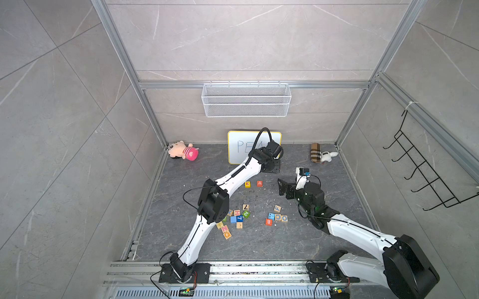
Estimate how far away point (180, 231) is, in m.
0.865
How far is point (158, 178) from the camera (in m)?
1.083
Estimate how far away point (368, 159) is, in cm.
99.6
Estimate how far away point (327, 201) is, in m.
0.970
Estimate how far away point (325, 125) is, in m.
1.166
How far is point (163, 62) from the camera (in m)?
0.866
